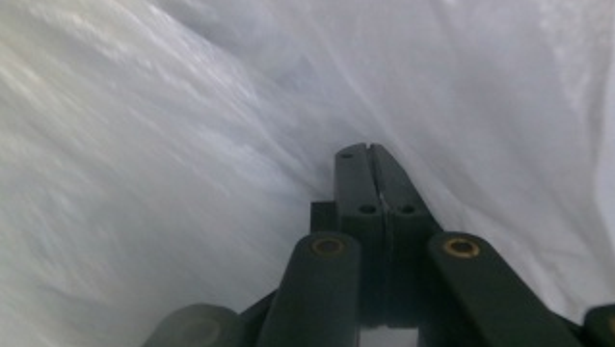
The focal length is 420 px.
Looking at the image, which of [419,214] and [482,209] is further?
[482,209]

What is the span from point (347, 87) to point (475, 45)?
44 mm

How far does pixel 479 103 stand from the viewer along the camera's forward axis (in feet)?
0.444

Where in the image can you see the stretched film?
[162,116]

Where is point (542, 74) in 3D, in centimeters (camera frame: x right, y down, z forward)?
(7.6, -3.2, 13.0)

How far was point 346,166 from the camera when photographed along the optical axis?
9.8cm

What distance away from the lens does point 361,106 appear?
0.447 ft

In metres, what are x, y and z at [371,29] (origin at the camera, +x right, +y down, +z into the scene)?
(0.021, -0.048, 0.137)

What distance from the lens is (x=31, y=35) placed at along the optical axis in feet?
0.424

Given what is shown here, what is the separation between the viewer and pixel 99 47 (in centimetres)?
13.0

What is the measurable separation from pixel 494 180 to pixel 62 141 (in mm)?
136

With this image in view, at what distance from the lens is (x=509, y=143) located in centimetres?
13.5

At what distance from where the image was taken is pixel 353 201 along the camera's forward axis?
0.274 feet

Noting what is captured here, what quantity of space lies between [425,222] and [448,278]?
0.68 inches

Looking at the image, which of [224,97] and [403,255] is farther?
[224,97]

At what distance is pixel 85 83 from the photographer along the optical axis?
0.130m

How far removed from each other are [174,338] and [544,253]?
126 mm
